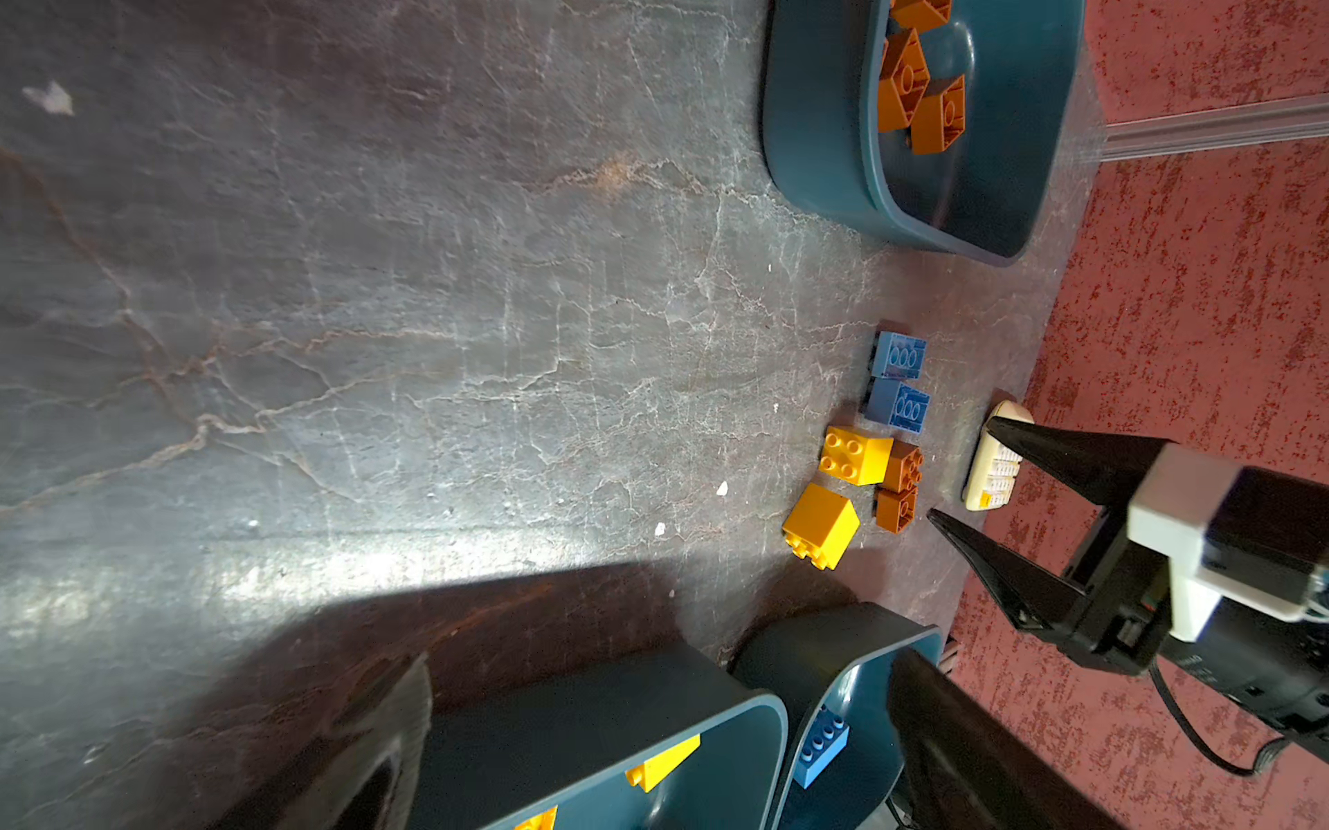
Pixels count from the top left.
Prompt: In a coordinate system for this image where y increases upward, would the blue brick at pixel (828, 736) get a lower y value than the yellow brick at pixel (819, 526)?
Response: yes

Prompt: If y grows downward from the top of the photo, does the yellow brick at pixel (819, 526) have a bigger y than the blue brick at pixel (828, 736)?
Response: no

